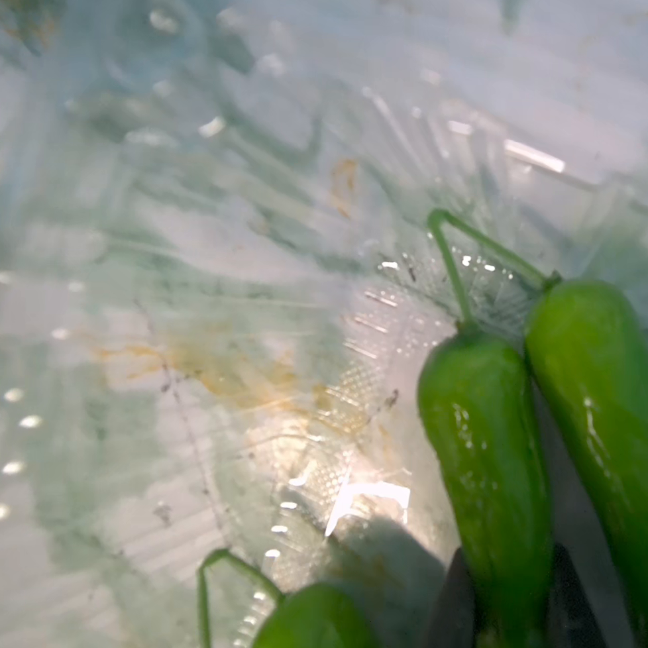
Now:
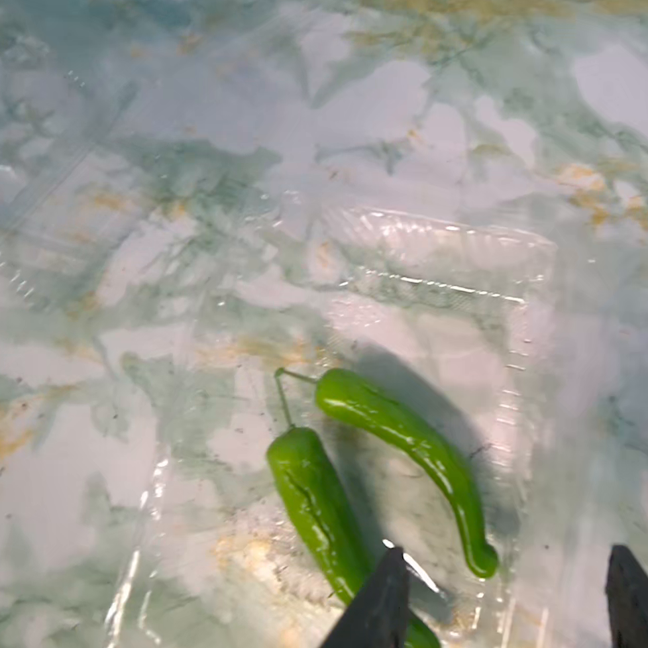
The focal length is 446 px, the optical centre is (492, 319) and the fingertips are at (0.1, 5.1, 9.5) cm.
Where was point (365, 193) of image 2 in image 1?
[448, 64]
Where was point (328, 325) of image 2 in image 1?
[347, 344]
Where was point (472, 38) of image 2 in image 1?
out of view
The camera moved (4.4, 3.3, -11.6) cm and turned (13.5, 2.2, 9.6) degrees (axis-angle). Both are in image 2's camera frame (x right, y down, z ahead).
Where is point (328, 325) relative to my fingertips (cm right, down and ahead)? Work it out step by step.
Same point in image 1: (347, 344)
Lens distortion: small
With the camera's turn undone = (347, 344) rotated by (-13.5, -2.2, -9.6) degrees = (336, 481)
Disparity in y = 481 - 325 = 156 px
Pixels from centre = 481 - 319 = 162 px
Depth = (focal length * move down - pixels from centre * move ahead) / disparity = (446 * 3.3 - 162 * (-11.6)) / 156 = (1471.8 - (-1879.2)) / 156 = 3351 / 156 = 21.5 cm
Right of the camera = (x - centre x) * depth / focal length = (328 - 492) * 21.5 / 446 = -7.9 cm
Down from the camera = (y - centre y) * depth / focal length = (325 - 319) * 21.5 / 446 = 0.3 cm
From the fingertips = (right, down, depth) - fingertips = (-7.9, 0.3, 21.5) - (0.1, 5.1, 9.5) = (-8.0, -4.8, 12.0) cm
Between the fingers? no
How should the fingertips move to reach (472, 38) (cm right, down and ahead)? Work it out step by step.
Same point in image 1: out of view, so can't triangulate
Depth ≈ 23.8 cm
Right of the camera ≈ -1.1 cm
Down from the camera ≈ -14.0 cm
From the fingertips = (right, down, depth) - fingertips = (-1.1, -14.0, 23.8) - (0.1, 5.1, 9.5) = (-1.2, -19.1, 14.3) cm
Between the fingers? no
